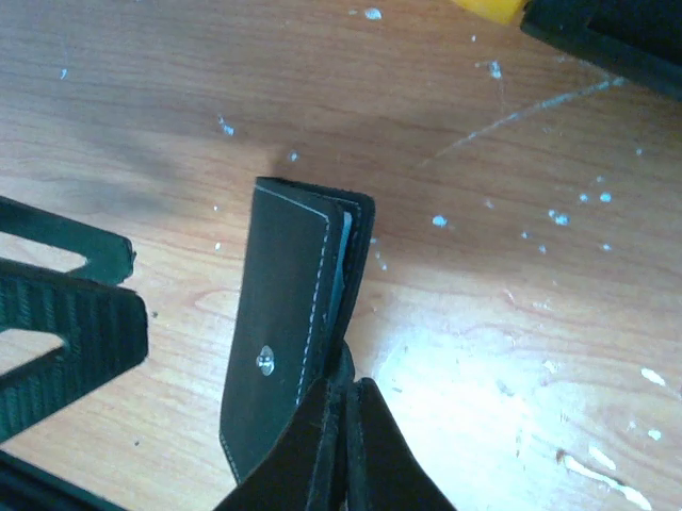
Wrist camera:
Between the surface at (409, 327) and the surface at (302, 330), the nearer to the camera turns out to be the surface at (302, 330).
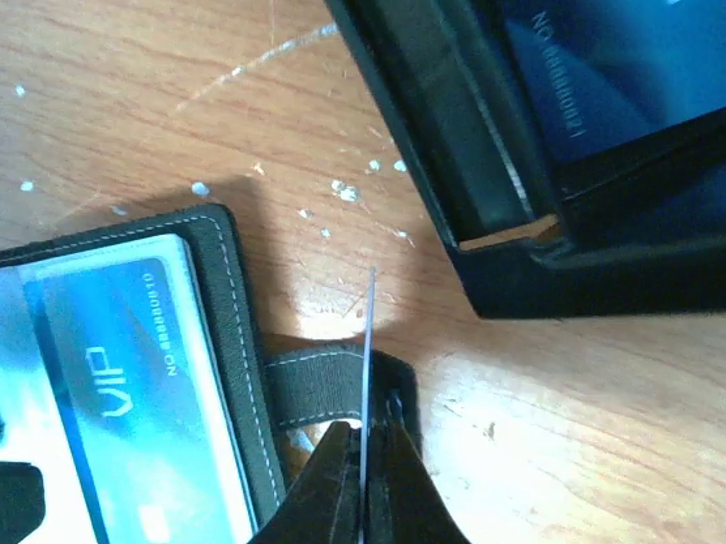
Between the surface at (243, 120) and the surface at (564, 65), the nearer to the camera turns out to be the surface at (564, 65).
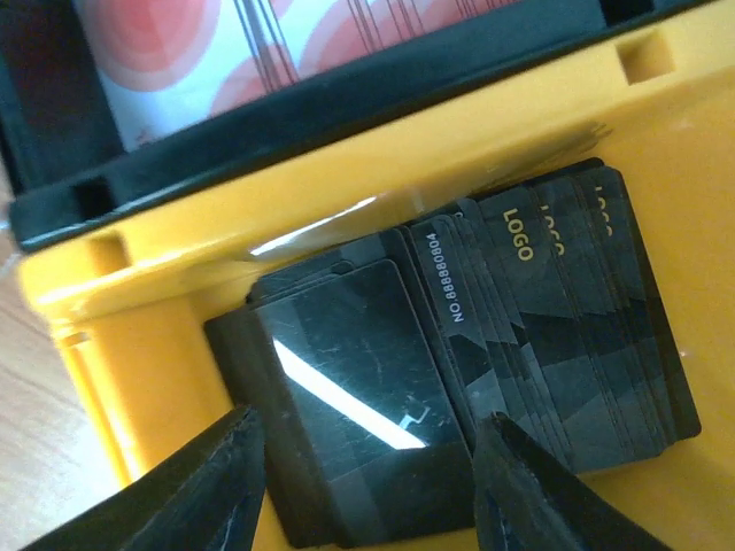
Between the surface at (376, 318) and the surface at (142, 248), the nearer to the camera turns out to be the surface at (142, 248).
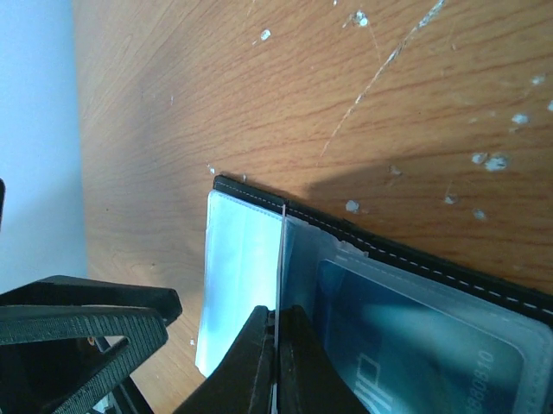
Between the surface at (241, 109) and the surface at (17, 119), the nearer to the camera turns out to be the surface at (241, 109).
